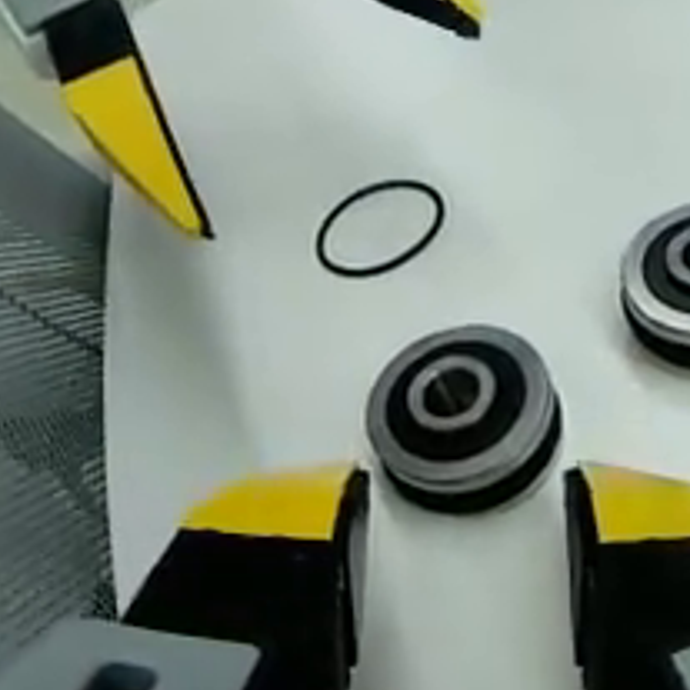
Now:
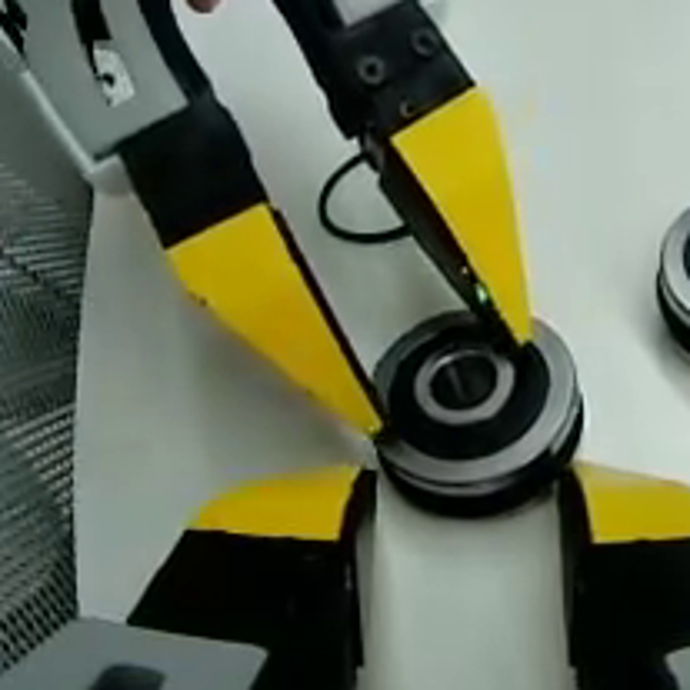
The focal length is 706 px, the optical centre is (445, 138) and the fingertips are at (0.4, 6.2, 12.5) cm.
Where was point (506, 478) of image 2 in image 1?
[492, 475]
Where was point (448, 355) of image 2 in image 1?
[436, 368]
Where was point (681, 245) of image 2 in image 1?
[640, 258]
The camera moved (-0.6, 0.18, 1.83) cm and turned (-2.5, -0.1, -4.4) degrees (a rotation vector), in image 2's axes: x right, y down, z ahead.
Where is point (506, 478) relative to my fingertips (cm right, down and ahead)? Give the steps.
Same point in image 1: (492, 475)
Lens distortion: too large to triangulate
Depth by eye ~ 11.4 cm
Right of the camera ~ 1.1 cm
Down from the camera ~ 6.0 cm
Offset = (right, down, depth) - fingertips = (1.1, 6.0, 11.4) - (0.4, 6.2, 12.5) = (0.7, -0.2, -1.1) cm
Is that point where the fingertips would close? yes
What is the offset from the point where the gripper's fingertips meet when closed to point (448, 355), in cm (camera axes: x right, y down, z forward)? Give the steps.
Same point in image 1: (436, 368)
Lens distortion: small
Without the rotation = (436, 368) rotated by (2.5, 0.1, 4.4) degrees = (421, 333)
Parallax in x = 421 - 448 = -27 px
Pixels from centre = 421 - 445 = -24 px
Depth = (focal length * move right - pixels from centre * move ahead) / parallax = (706 * (-0.6) - (-24) * 1.83) / (-27) = (-423.6 - (-43.92)) / (-27) = -379.68 / (-27) = 14.1 cm
Right of the camera ~ 0.1 cm
Down from the camera ~ 4.5 cm
Offset = (right, down, depth) - fingertips = (0.1, 4.5, 14.1) - (0.4, 6.2, 12.5) = (-0.3, -1.7, 1.6) cm
Is that point where the fingertips would close? no
